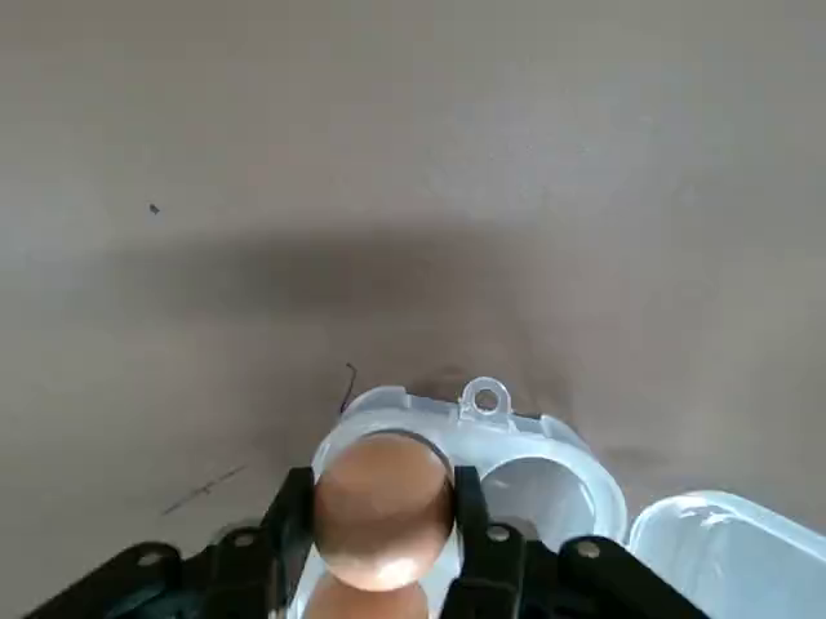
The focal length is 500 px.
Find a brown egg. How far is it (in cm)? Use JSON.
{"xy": [382, 525], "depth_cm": 12.7}
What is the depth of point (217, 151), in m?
0.179
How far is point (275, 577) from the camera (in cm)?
10.7
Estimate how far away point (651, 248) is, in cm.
17.6
